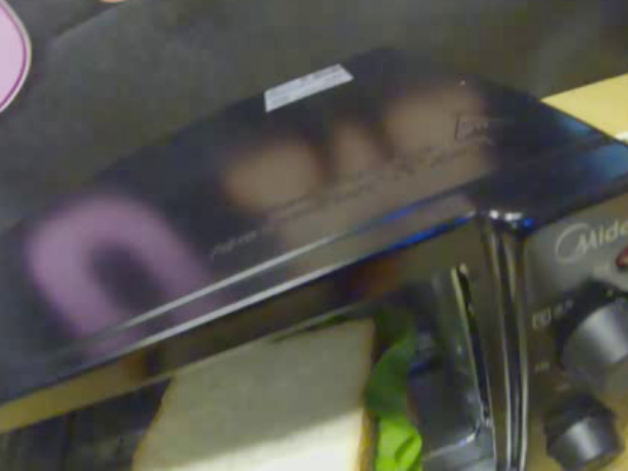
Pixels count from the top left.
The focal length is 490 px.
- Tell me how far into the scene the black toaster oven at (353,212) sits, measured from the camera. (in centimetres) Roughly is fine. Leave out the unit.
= 12
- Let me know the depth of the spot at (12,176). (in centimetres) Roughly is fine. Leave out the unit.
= 57
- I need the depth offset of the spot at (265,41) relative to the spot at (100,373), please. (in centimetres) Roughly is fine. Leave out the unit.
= 41
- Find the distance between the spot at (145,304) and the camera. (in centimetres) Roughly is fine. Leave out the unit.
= 12
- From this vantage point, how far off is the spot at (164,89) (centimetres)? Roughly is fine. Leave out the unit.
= 54
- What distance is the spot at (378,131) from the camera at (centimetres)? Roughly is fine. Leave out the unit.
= 17
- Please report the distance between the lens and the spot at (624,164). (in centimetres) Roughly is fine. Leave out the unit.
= 11
